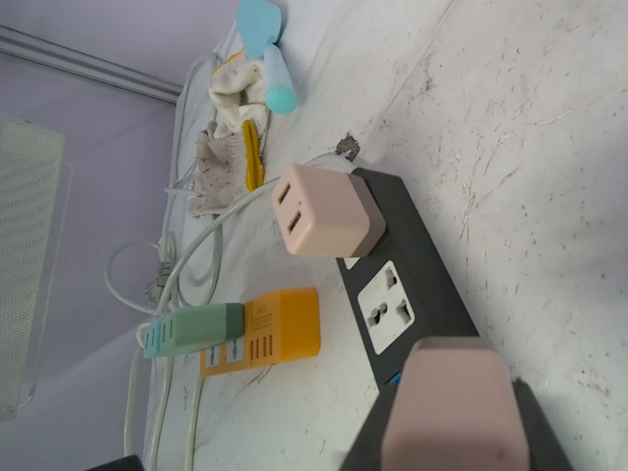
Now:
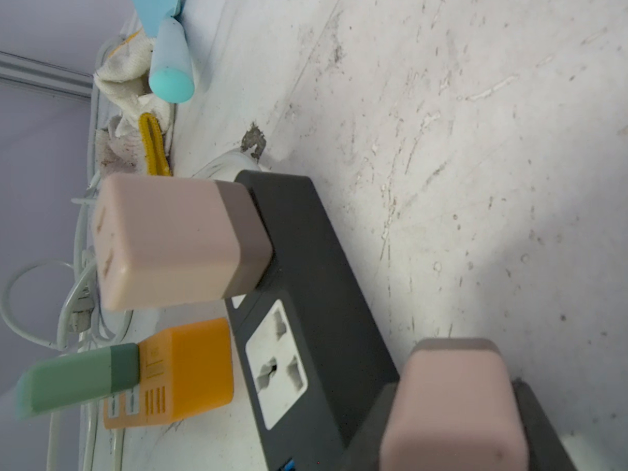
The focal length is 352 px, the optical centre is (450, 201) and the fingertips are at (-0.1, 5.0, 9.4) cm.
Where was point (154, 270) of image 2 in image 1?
[324, 228]
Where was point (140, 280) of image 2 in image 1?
[316, 233]
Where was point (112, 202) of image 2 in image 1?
[296, 180]
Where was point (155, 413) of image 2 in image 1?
[261, 357]
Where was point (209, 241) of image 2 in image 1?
[351, 213]
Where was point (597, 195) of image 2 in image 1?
out of view
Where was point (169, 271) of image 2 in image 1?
[331, 230]
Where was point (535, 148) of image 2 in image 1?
[586, 160]
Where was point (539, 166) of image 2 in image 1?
[589, 172]
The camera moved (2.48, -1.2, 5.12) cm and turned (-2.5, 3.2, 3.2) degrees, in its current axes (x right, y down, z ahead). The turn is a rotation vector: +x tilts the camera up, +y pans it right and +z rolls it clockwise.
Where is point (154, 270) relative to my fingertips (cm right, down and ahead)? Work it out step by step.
Same point in image 1: (324, 228)
Lens distortion: small
Corrected for the turn = (324, 228) rotated by (2.5, -3.2, -3.2) degrees = (303, 221)
Parallax in x = 303 − 154 = 149 px
Pixels from centre = 303 − 450 = -147 px
Depth = (focal length × move right − pixels from centre × move ahead) / parallax = (352 × 2.48 − (-147) × 5.12) / 149 = (872.96 − (-752.64)) / 149 = 1625.6 / 149 = 10.9 cm
Right of the camera = (x − centre x) × depth / focal length = (154 − 450) × 10.9 / 352 = -9.2 cm
Down from the camera = (y − centre y) × depth / focal length = (270 − 201) × 10.9 / 352 = 2.1 cm
Offset = (right, down, depth) − fingertips = (-9.2, 2.1, 10.9) − (-0.1, 5.0, 9.4) = (-9.1, -2.9, 1.5) cm
Would closing now pinch that exact spot? no
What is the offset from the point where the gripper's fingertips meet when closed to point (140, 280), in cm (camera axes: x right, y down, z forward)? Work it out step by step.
Same point in image 1: (316, 233)
Lens distortion: small
Corrected for the turn = (316, 233) rotated by (2.5, -3.2, -3.2) degrees = (295, 226)
Parallax in x = 295 − 140 = 155 px
Pixels from centre = 295 − 450 = -155 px
Depth = (focal length × move right − pixels from centre × move ahead) / parallax = (352 × 2.48 − (-155) × 5.12) / 155 = (872.96 − (-793.6)) / 155 = 1666.56 / 155 = 10.8 cm
Right of the camera ≈ -9.6 cm
Down from the camera ≈ 2.3 cm
Offset = (right, down, depth) − fingertips = (-9.6, 2.3, 10.8) − (-0.1, 5.0, 9.4) = (-9.5, -2.7, 1.4) cm
Would closing now pinch that exact spot? no
